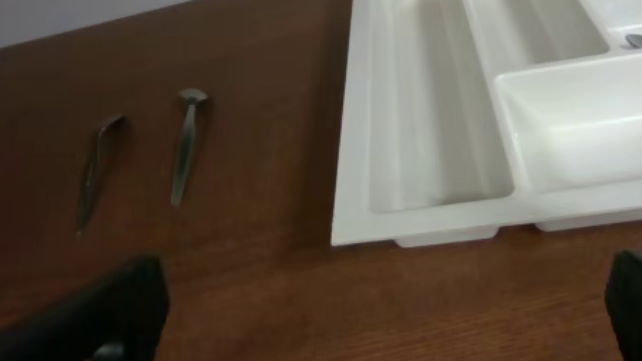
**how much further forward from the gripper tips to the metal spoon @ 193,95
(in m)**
0.304 metres

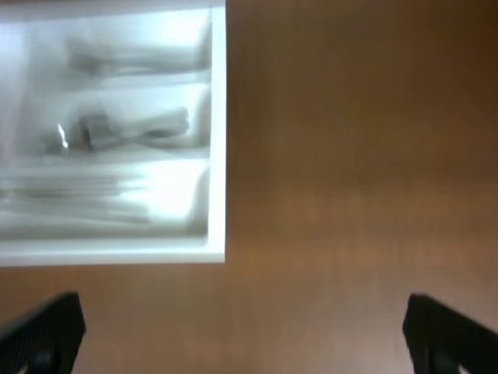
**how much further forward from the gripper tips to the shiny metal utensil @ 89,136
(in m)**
0.388 metres

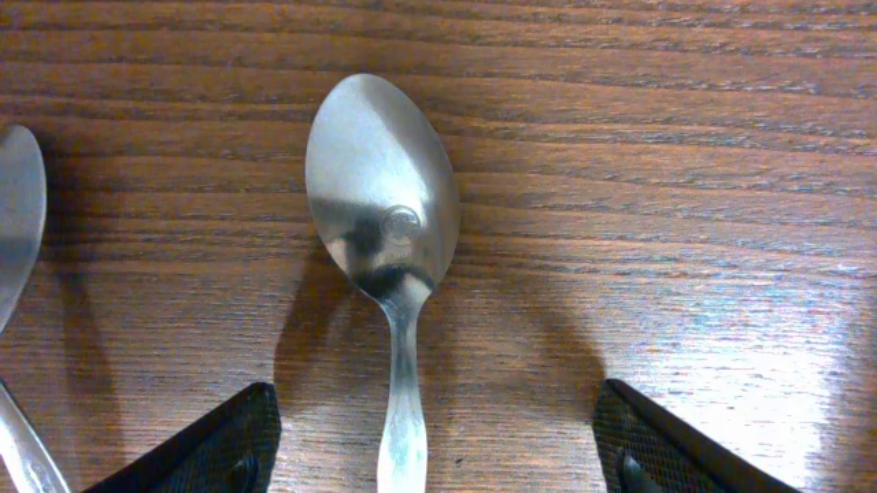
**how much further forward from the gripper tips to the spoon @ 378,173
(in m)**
0.007 metres

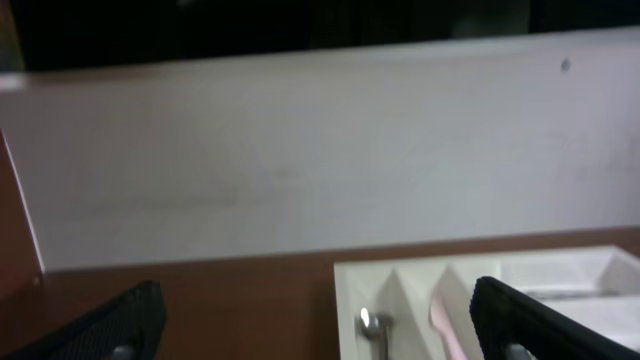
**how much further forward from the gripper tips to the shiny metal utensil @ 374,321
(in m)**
0.236 metres

